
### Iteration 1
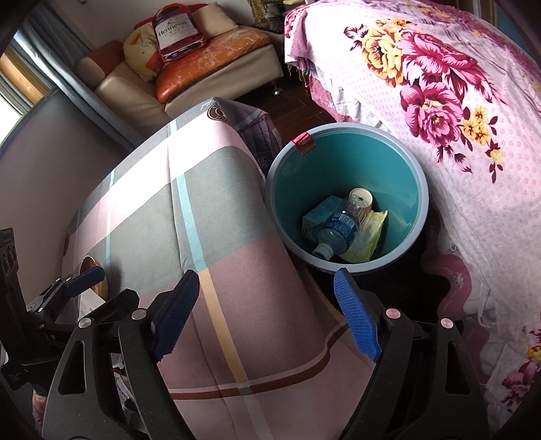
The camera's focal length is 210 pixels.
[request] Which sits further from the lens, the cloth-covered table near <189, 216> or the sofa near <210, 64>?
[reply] The sofa.
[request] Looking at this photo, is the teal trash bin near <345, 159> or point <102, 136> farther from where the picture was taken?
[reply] Point <102, 136>.

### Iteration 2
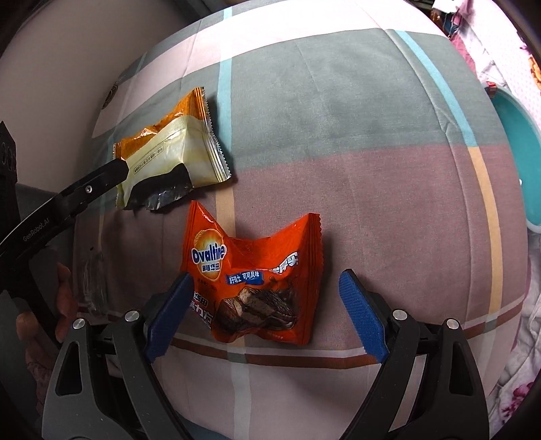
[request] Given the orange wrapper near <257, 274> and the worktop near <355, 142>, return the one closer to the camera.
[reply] The orange wrapper.
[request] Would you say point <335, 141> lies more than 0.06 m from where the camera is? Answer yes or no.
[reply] Yes.
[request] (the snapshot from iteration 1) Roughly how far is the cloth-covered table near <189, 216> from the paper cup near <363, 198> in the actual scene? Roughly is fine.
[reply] 0.34 m.
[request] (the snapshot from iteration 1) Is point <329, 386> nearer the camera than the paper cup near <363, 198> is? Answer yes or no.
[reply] Yes.
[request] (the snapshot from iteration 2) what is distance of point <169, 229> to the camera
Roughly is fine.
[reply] 0.17 m.
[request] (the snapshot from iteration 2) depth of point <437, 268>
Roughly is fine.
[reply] 0.10 m.
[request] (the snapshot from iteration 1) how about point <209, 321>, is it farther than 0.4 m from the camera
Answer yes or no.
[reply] No.
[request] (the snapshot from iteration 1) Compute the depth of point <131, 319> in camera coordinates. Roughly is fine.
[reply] 0.06 m.
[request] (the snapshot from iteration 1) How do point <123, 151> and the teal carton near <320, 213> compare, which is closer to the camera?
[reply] The teal carton near <320, 213>.
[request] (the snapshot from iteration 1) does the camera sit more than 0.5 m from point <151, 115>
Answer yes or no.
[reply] Yes.
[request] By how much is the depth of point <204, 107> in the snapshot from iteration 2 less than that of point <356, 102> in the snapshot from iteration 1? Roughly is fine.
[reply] 0.24 m.
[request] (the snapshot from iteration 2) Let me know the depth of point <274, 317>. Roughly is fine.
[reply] 0.10 m.
